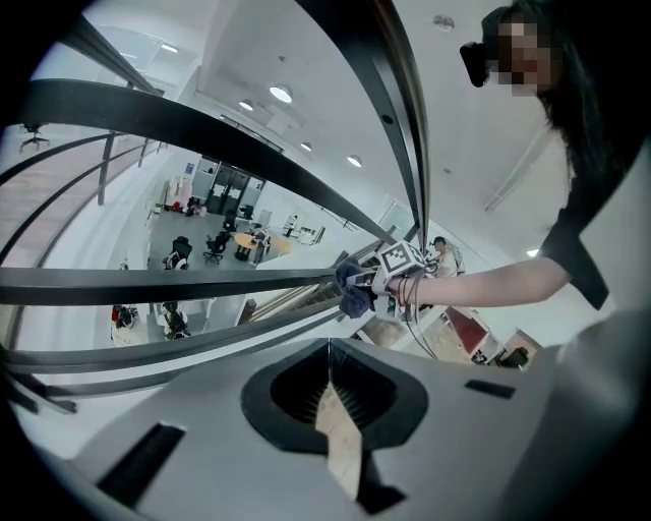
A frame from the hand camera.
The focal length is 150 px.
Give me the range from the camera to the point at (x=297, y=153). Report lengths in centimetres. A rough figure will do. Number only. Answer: 717
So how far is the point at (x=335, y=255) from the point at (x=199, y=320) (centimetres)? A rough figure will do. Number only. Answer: 362
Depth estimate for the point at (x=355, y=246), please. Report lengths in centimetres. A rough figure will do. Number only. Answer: 440
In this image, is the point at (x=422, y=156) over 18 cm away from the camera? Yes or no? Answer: yes
